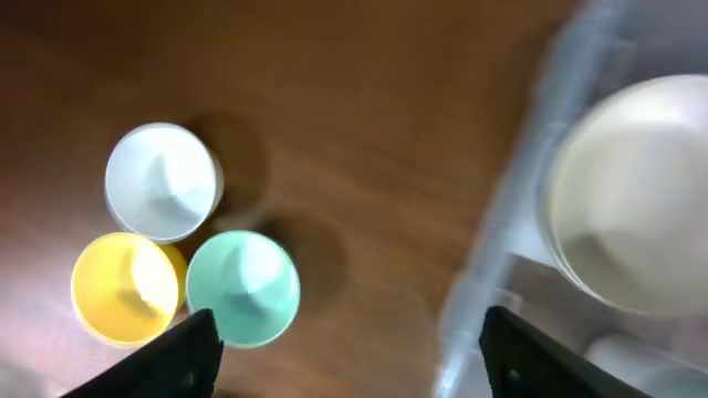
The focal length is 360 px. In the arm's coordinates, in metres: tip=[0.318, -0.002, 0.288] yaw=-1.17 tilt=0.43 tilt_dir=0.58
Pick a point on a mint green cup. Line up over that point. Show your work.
Mint green cup: at (241, 272)
Going straight down, the gripper lands at: (376, 222)
Error right in the image ≈ -0.154 m
Error up in the image ≈ -0.060 m
Image right, in the arm's axes = (cos(yaw), sin(yaw)) = (cos(-1.17), sin(-1.17)) = (0.390, -0.921)
Image up, in the arm's axes = (-sin(yaw), cos(yaw)) = (0.921, 0.390)
Move = error right × image right + error up × image up = -0.154 × (0.390, -0.921) + (-0.060) × (0.921, 0.390) = (-0.115, 0.118) m
Goal = tip + move = (0.318, -0.002) + (-0.115, 0.118) = (0.203, 0.116) m
Length of the move = √((-0.115)² + 0.118²) = 0.165 m
Lined up to begin with (within 0.02 m)? 0.165 ≥ 0.02, so no
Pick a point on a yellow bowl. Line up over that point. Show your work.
Yellow bowl: at (128, 274)
Going straight down, the gripper lands at: (376, 222)
Error right in the image ≈ -0.290 m
Error up in the image ≈ -0.067 m
Image right, in the arm's axes = (cos(yaw), sin(yaw)) = (cos(-1.17), sin(-1.17)) = (0.390, -0.921)
Image up, in the arm's axes = (-sin(yaw), cos(yaw)) = (0.921, 0.390)
Move = error right × image right + error up × image up = -0.290 × (0.390, -0.921) + (-0.067) × (0.921, 0.390) = (-0.175, 0.241) m
Goal = tip + move = (0.318, -0.002) + (-0.175, 0.241) = (0.143, 0.239) m
Length of the move = √((-0.175)² + 0.241²) = 0.298 m
Lined up to begin with (within 0.02 m)? 0.298 ≥ 0.02, so no
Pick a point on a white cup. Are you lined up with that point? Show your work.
White cup: at (163, 170)
Going straight down, the gripper lands at: (376, 222)
Error right in the image ≈ -0.244 m
Error up in the image ≈ 0.055 m
Image right, in the arm's axes = (cos(yaw), sin(yaw)) = (cos(-1.17), sin(-1.17)) = (0.390, -0.921)
Image up, in the arm's axes = (-sin(yaw), cos(yaw)) = (0.921, 0.390)
Move = error right × image right + error up × image up = -0.244 × (0.390, -0.921) + 0.055 × (0.921, 0.390) = (-0.045, 0.246) m
Goal = tip + move = (0.318, -0.002) + (-0.045, 0.246) = (0.273, 0.244) m
Length of the move = √((-0.045)² + 0.246²) = 0.250 m
Lined up (within 0.02 m)? 0.250 ≥ 0.02, so no
